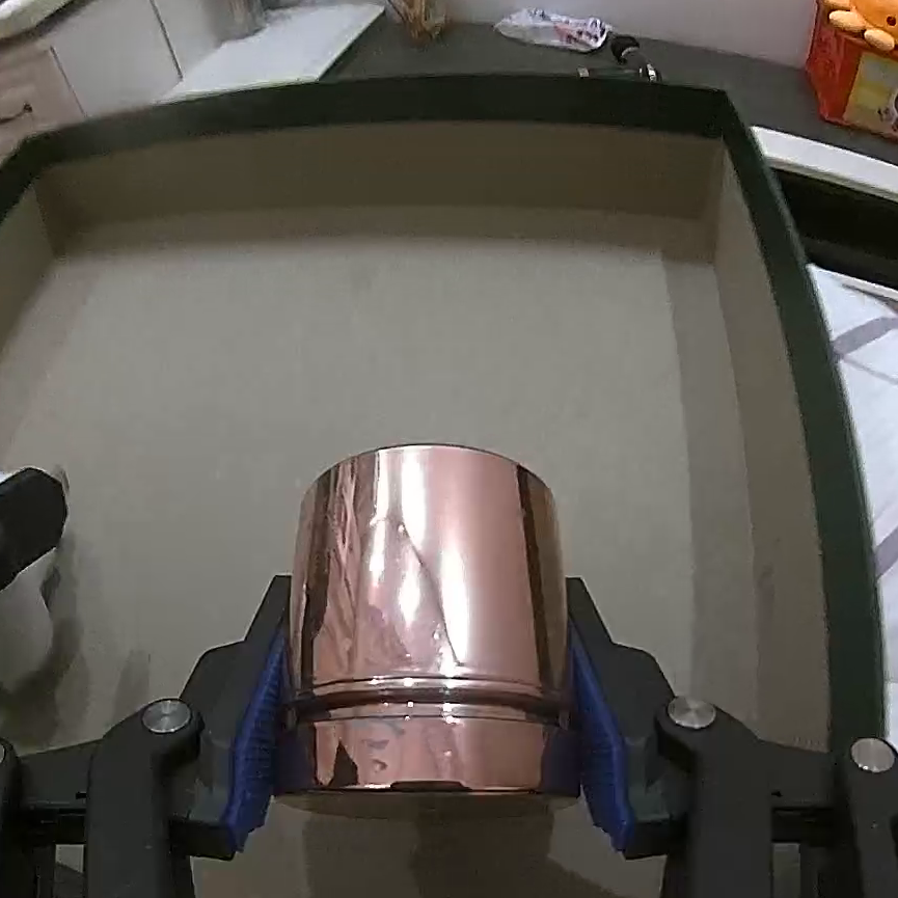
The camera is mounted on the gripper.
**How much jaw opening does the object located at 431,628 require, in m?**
0.043

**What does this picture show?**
It shows a two-jawed gripper grasping a shiny, copper-coloured cylindrical object inside a large beige box with a dark green rim.

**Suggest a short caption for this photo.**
Gripper holding a shiny copper-coloured cylinder

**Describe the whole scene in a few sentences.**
A black gripper with blue pads holds a shiny copper-coloured cylinder over a large open box with a beige inside and a dark green rim. A white object with a black part sits at the left edge of the box. Behind the box are a dark surface with a few items on it, some pale cabinets and a red box with an orange toy on top.

